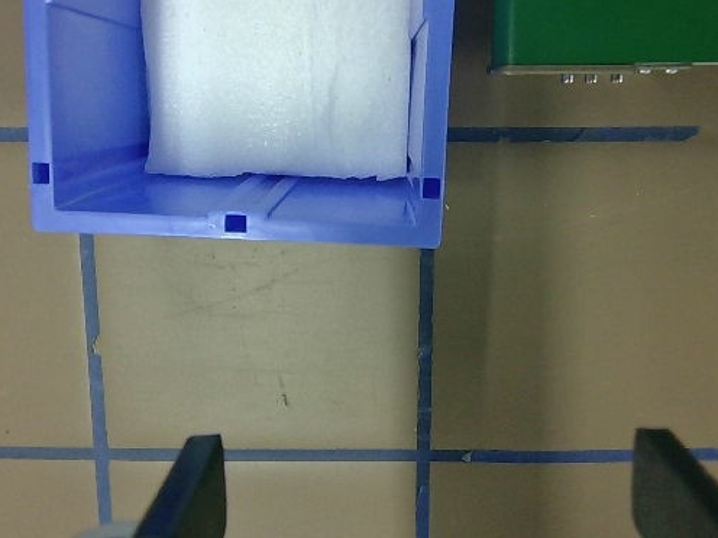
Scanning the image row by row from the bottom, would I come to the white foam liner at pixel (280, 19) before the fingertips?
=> no
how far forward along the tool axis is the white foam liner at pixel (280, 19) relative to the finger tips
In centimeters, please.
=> 27.1 cm
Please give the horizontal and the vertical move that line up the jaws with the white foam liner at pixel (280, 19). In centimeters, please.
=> 7.1 cm to the left, 14.5 cm up
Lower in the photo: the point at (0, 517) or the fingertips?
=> the point at (0, 517)
